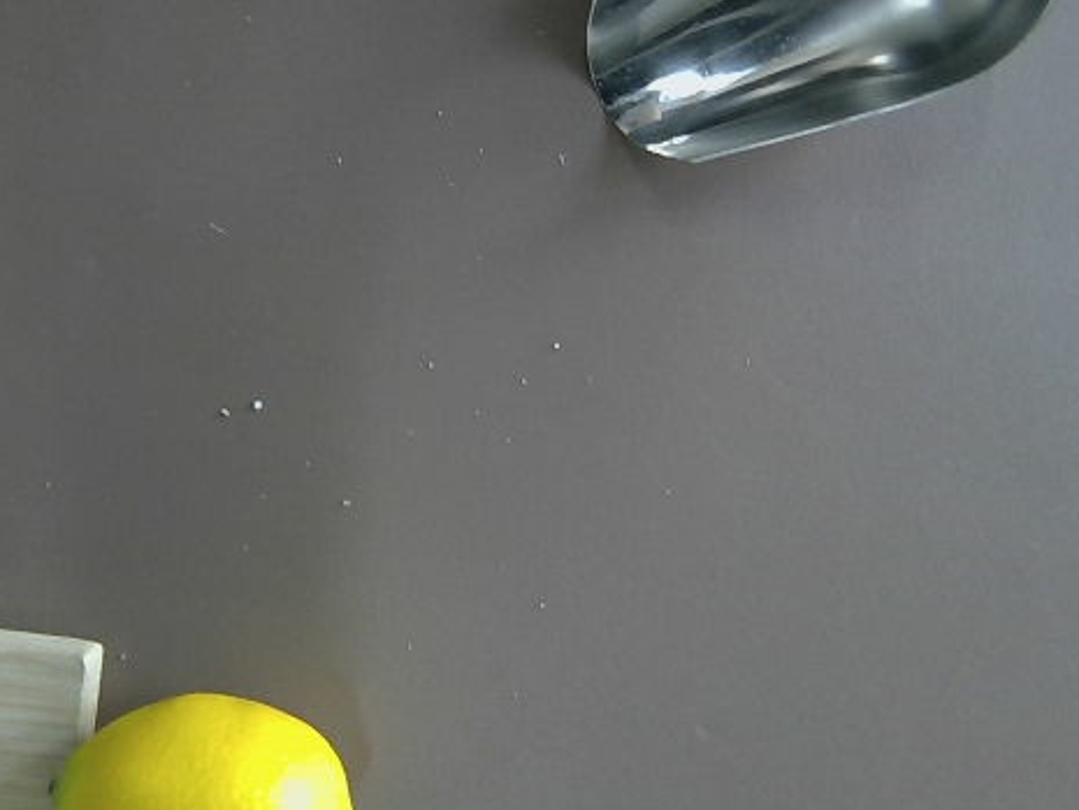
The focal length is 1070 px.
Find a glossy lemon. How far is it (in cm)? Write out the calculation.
Position in the image: (191, 774)
Edges: (63, 774), (344, 774)
Apparent size = 344 − 63 = 281 px
Actual size ≈ 8.3 cm
Distance from the camera = focal length × actual size ÷ apparent size = 1070 × 8.3 ÷ 281 = 31.6 cm
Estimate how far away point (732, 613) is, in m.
0.365
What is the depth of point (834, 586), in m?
0.366
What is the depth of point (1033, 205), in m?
0.370
